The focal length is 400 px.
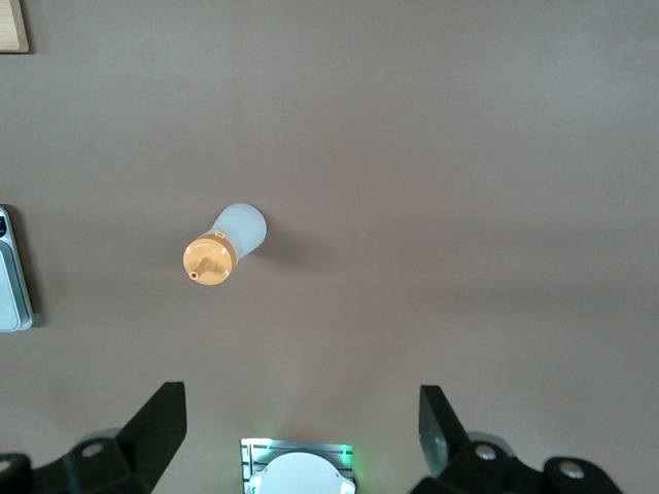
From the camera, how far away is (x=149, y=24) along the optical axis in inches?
19.91

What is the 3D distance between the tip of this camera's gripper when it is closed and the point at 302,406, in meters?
0.541

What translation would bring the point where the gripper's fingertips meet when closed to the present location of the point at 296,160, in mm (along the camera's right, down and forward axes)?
(-38, -181, 380)

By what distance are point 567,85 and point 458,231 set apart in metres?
0.224

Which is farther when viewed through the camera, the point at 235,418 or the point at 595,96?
the point at 235,418

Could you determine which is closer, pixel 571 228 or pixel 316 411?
pixel 571 228

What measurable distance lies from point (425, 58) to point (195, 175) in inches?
13.56

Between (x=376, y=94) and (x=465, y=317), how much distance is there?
1.133 feet

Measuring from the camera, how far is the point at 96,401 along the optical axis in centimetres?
68.8

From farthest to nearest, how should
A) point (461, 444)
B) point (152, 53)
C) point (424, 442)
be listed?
1. point (152, 53)
2. point (424, 442)
3. point (461, 444)

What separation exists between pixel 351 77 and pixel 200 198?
10.47 inches

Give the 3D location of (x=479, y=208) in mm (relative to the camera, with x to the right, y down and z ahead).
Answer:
(203, -55, 547)

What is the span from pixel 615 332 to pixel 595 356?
46 mm

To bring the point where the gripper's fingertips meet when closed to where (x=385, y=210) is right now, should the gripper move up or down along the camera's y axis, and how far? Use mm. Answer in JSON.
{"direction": "up", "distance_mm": 113}

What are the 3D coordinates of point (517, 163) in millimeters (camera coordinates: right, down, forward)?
(246, -114, 527)

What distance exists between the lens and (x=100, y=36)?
51.4cm

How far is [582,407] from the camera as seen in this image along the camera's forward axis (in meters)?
0.629

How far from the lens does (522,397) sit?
0.631m

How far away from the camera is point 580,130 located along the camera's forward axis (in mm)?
509

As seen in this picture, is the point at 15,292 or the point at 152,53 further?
the point at 15,292

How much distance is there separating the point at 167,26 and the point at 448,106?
0.375 m

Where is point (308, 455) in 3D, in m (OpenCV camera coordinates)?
(-0.041, 0.355, 0.680)

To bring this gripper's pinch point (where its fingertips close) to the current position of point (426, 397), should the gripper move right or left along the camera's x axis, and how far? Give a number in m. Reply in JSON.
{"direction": "right", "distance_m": 0.044}

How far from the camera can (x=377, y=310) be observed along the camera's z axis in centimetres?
60.2

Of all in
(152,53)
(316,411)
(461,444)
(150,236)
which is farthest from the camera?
(316,411)

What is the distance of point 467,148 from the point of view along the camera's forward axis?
52.5 cm

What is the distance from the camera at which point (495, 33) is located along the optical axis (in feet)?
1.586
